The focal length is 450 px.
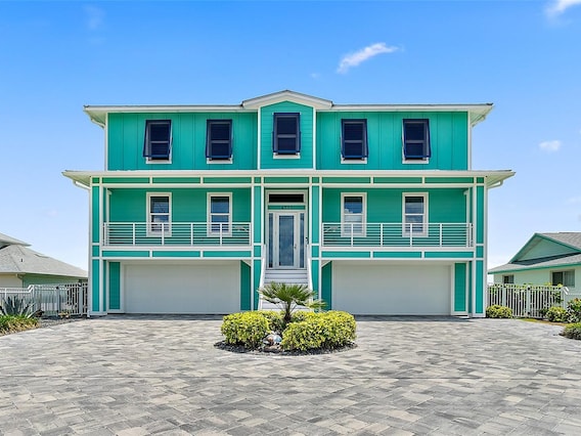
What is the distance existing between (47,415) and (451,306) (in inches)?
643

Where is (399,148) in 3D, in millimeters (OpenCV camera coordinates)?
(4822, -3059, 19783)

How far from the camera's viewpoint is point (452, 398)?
694 cm

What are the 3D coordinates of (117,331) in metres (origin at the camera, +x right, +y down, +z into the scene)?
(-5.48, 3.57, 14.07)

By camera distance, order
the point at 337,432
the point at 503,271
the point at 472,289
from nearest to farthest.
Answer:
1. the point at 337,432
2. the point at 472,289
3. the point at 503,271

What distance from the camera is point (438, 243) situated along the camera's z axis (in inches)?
731

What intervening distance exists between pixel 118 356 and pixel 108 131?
42.5 ft

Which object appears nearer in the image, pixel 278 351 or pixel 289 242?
pixel 278 351

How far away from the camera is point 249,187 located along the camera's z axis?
1852cm

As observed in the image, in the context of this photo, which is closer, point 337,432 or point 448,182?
point 337,432

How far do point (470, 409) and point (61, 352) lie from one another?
905cm

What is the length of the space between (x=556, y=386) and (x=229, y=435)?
5.86m

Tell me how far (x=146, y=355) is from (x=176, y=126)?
1233 centimetres

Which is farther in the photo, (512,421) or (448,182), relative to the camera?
(448,182)

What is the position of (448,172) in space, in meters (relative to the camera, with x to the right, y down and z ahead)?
(6.31, -1.82, 17.86)

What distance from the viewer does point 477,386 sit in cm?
769

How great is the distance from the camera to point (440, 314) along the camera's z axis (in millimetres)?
18967

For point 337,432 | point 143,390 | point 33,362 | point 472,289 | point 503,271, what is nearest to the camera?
point 337,432

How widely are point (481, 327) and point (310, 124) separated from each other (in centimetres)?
1035

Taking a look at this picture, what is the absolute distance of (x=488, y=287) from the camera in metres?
19.4

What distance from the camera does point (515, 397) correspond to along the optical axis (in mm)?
7048

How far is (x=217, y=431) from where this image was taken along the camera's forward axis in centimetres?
553

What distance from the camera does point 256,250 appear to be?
17.7 metres
